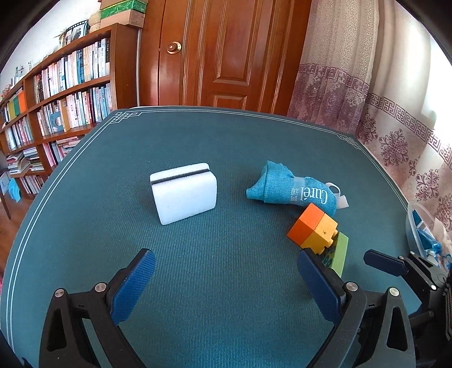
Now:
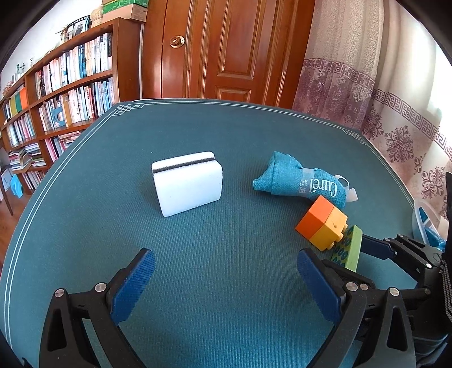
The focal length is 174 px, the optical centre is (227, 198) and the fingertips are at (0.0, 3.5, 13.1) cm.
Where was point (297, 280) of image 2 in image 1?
[289, 283]
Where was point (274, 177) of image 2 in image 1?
[266, 186]
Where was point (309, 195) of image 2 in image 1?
[300, 203]
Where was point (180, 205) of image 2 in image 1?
[177, 214]
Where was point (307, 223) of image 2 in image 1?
[298, 230]
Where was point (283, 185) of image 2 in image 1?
[275, 194]
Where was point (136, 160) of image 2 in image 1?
[134, 169]
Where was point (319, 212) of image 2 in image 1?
[309, 219]
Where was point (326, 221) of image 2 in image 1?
[316, 228]
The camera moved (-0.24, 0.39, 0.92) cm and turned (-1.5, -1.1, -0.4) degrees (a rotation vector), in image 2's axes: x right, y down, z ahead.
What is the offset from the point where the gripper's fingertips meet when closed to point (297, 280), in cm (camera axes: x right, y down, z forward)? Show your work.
Same point in image 1: (289, 283)
Lens distortion: too large to triangulate
Depth ≈ 13.0 cm
Right of the camera ≈ 6.1 cm
Down from the camera ≈ 7.0 cm
From the fingertips = (right, down, depth) − fingertips = (6.1, 7.0, 13.0) − (0.0, 3.5, 13.1) = (6.1, 3.5, -0.1) cm
Would closing now pinch that exact spot? no
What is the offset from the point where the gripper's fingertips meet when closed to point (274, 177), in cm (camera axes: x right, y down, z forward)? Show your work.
Same point in image 1: (266, 186)
Lens distortion: small
Without the rotation = (266, 186) rotated by (1.5, 1.1, 0.4) degrees = (270, 182)
Shift in y = 182 − 177 = 5 px, too small to triangulate
Depth ≈ 16.6 cm
Right of the camera ≈ 4.6 cm
Down from the camera ≈ -2.1 cm
From the fingertips = (right, down, depth) − fingertips = (4.6, -2.1, 16.6) − (0.0, 3.5, 13.1) = (4.6, -5.6, 3.5) cm
Would closing now pinch that exact spot? no
